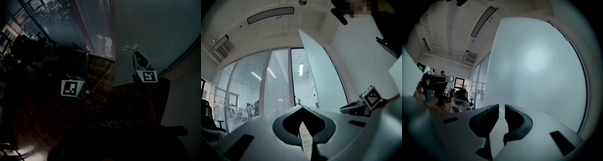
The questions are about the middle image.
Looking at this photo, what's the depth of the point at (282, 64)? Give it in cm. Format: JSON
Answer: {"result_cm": 90.4}
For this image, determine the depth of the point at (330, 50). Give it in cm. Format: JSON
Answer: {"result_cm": 119.0}
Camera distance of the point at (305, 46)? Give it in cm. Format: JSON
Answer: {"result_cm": 39.8}
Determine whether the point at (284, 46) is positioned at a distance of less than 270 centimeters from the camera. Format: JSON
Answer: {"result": true}
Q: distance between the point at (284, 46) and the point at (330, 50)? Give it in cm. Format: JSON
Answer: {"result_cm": 120.5}
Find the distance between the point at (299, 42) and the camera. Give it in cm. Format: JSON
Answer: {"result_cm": 122.4}
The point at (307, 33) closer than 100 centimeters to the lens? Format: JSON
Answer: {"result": false}
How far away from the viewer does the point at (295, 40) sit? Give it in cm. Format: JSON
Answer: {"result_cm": 126.6}
